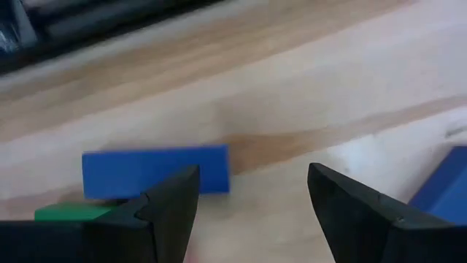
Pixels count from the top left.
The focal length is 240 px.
Input: If a spotlight sweeping sideways lit the green block at <73, 212> first and then the purple block at <152, 172>, which way was it moving, right or left?
Output: Right.
Input: From the camera's view, the purple block at <152, 172> is not on which side of the green block at <73, 212>: right or left?
Output: Left.
Input: Sweeping upward from the bottom border of the picture, would the green block at <73, 212> be reached after the purple block at <152, 172>?
Output: No.
Input: If this photo were flipped upside down, would the purple block at <152, 172> appear below the green block at <73, 212>?
Output: Yes.
